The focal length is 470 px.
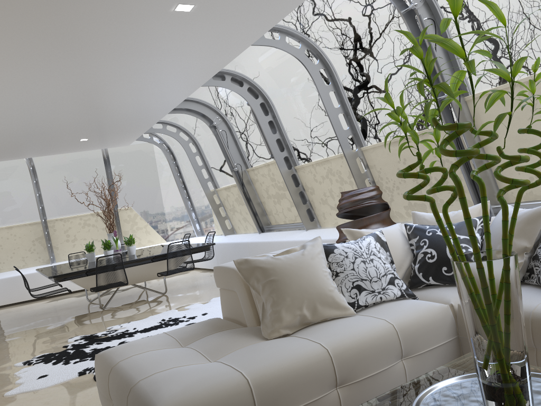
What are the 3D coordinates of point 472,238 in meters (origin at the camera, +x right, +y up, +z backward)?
(0.63, -0.11, -1.46)

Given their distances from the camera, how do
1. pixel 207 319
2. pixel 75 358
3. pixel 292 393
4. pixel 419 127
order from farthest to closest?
pixel 207 319 > pixel 419 127 > pixel 75 358 > pixel 292 393

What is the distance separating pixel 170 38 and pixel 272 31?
59.9 inches

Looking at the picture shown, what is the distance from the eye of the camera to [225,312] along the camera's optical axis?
3.43 metres

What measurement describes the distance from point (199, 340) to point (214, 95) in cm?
559

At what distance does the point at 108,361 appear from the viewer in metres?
2.81

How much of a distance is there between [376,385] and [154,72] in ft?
13.6

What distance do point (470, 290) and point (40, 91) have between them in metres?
5.16

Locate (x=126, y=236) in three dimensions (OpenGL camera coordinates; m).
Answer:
(-3.44, -0.79, -11.17)

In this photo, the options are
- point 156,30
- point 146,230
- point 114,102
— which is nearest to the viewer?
point 156,30

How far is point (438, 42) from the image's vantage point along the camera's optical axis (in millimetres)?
1578

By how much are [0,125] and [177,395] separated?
5.78m

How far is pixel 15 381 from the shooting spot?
4338 mm

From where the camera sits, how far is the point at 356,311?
291 centimetres

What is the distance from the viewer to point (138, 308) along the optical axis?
7.14m

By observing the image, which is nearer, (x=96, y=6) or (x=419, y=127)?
(x=96, y=6)

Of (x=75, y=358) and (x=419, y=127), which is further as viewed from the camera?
(x=419, y=127)

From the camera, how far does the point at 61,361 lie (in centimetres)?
473

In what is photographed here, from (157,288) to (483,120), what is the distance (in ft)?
21.6

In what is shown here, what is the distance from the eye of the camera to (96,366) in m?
2.94

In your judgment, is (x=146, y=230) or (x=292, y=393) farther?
(x=146, y=230)

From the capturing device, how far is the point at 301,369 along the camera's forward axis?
225 cm

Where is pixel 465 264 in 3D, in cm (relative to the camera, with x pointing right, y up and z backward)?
(62, -19, -148)
